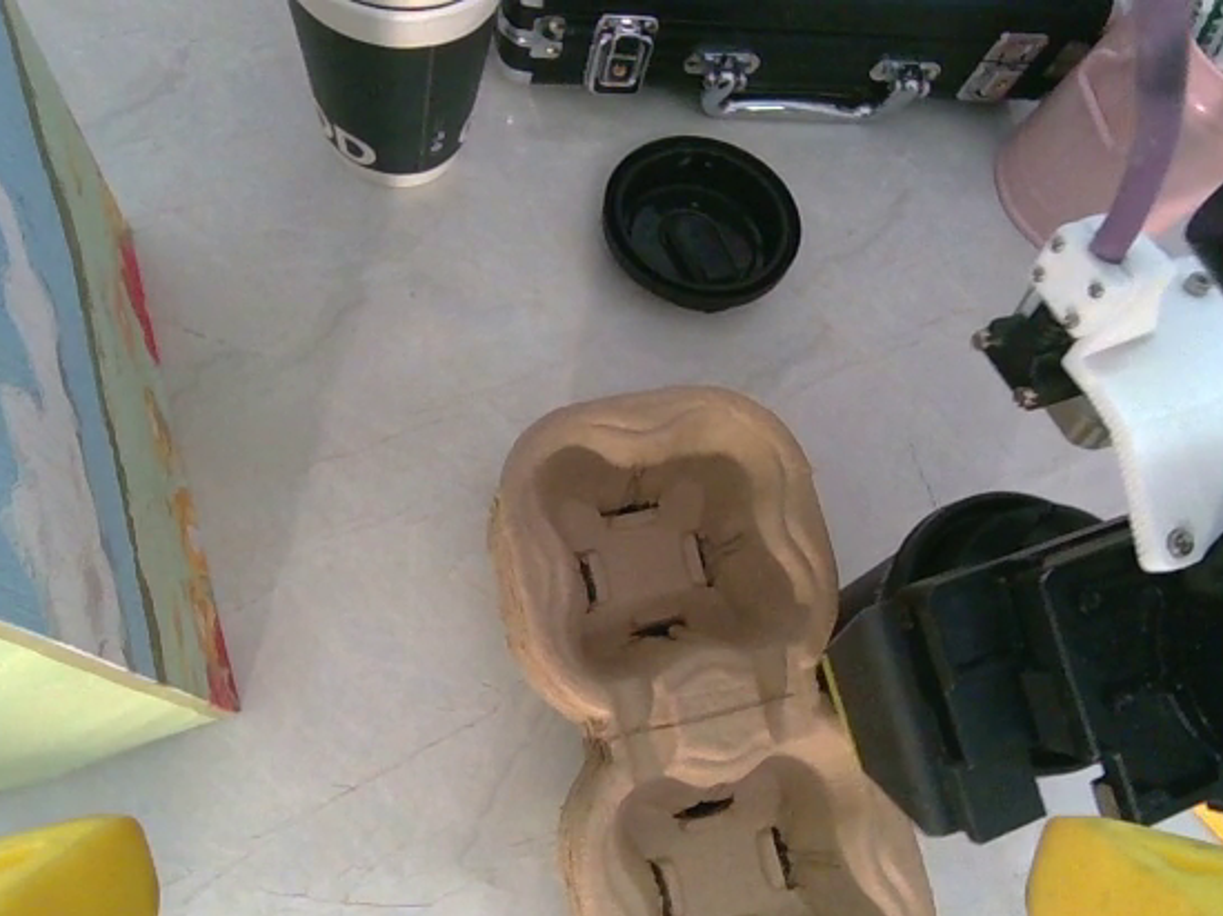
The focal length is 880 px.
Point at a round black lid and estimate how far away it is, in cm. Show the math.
Location: (699, 216)
Endpoints: (610, 178), (787, 266)
Size in pixels = sqrt((787 - 610)^2 + (266 - 178)^2) = 198 px
Real size ≈ 8.8 cm
Depth = focal length * real size / size in pixels = 880 * 8.8 / 198 = 39.1 cm
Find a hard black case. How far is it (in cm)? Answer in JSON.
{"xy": [837, 54], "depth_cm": 40.6}
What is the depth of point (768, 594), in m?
0.302
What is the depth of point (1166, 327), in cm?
18.8
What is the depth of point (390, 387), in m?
0.365
